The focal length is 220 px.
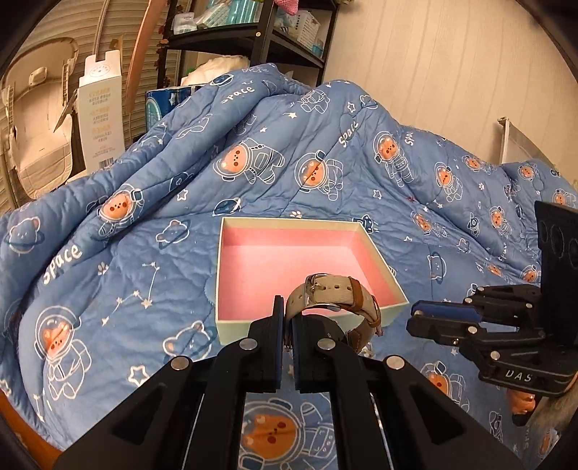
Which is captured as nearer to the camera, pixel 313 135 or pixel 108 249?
pixel 108 249

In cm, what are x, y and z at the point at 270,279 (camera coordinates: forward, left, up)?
(27.2, 2.3, -4.5)

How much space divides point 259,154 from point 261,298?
0.222 m

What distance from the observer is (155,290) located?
0.705 feet

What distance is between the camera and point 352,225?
1.044ft

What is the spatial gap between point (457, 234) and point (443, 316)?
478 millimetres

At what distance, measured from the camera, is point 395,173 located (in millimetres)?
451

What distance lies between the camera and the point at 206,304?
22.6 cm

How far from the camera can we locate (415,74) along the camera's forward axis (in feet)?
2.732

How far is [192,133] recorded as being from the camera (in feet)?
0.976

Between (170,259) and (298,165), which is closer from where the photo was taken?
(170,259)

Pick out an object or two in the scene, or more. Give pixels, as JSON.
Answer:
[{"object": "watch", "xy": [336, 307]}]

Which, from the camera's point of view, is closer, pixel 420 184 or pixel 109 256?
pixel 109 256

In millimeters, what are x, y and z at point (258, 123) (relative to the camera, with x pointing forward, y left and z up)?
(383, 59, 234)

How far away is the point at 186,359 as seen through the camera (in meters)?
0.067

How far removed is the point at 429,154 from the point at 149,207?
2.040 feet

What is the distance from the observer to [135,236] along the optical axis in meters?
0.261

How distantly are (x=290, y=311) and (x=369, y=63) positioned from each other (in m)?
1.438
